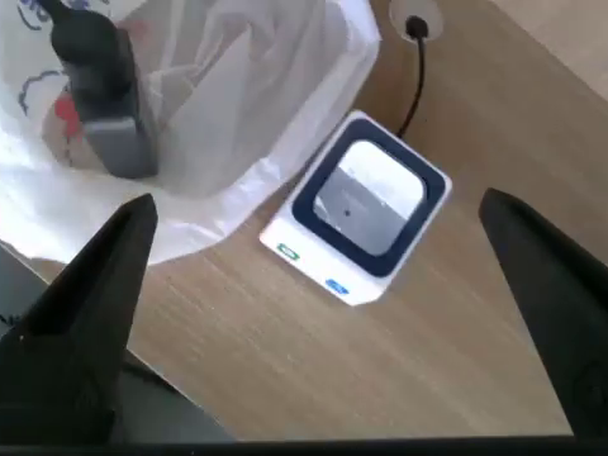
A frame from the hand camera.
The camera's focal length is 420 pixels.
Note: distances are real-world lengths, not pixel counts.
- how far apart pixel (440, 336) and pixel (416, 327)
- 0.9 inches
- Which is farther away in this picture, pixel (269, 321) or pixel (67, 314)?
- pixel (269, 321)
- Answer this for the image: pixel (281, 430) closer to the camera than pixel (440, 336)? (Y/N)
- Y
